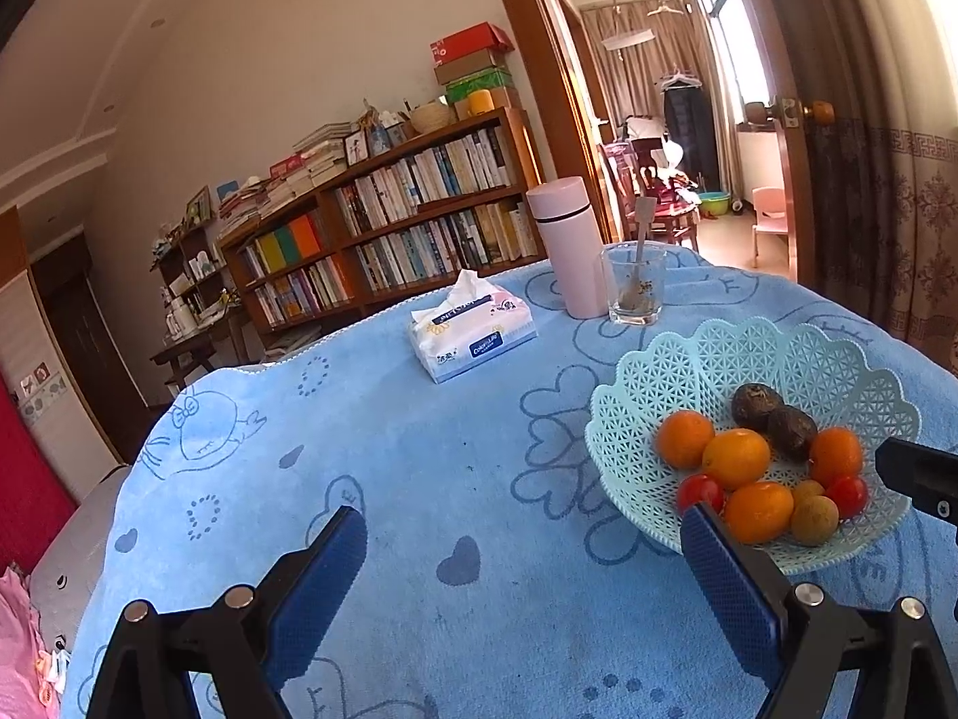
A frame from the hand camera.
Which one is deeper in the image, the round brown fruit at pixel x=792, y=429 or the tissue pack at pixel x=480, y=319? tissue pack
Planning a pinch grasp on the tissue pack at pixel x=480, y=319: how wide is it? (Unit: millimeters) 126
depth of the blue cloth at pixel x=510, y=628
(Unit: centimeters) 20.4
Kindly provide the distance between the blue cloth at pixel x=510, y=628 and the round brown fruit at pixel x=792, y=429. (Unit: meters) 0.207
